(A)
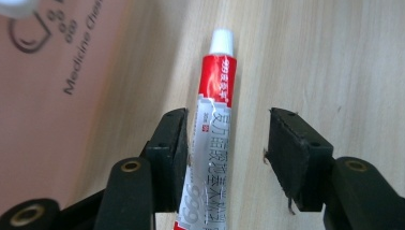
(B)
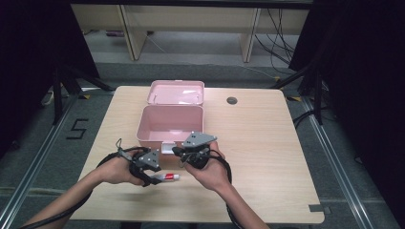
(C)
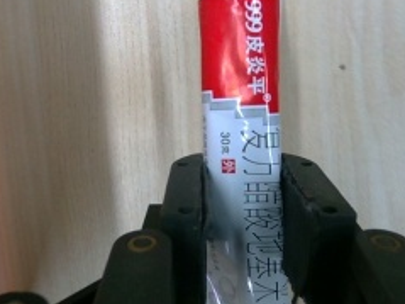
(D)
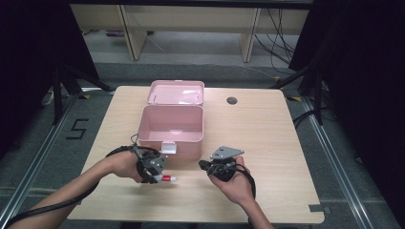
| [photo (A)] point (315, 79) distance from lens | 15 centimetres |
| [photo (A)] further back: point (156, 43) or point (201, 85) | point (156, 43) |
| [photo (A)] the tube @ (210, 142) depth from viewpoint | 13 centimetres |
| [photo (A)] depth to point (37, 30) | 9 centimetres |
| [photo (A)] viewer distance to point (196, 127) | 13 centimetres |
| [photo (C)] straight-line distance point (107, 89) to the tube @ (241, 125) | 7 centimetres |
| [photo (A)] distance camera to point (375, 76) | 14 centimetres |
